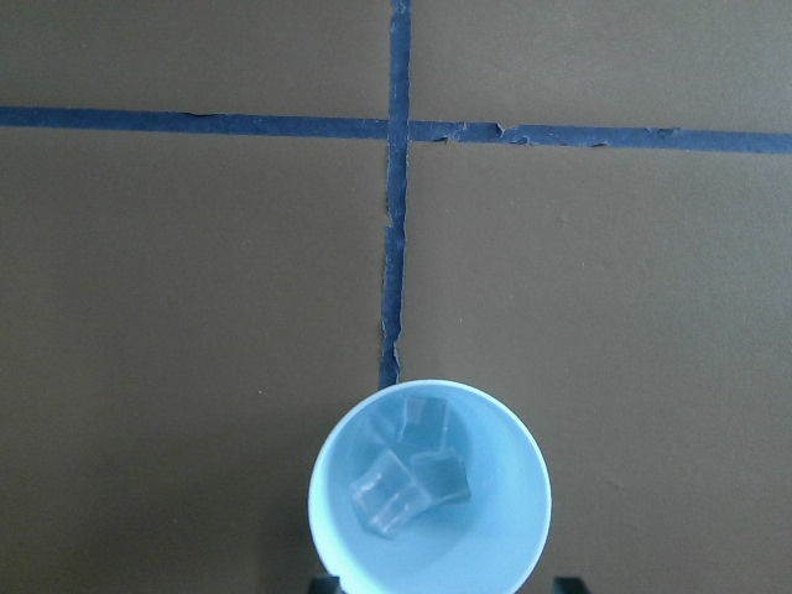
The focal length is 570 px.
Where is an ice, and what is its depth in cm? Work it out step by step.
Pixel: (425, 426)
Edges: (403, 419), (447, 427)
Size in pixels = √((447 − 403)² + (427 − 419)²) = 45 px
True size ≈ 2.0 cm
Depth = focal length × true size ÷ size in pixels = 570 × 2.0 ÷ 45 = 25.3 cm
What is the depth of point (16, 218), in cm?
27.0
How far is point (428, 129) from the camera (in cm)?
27.5
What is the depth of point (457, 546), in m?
0.228
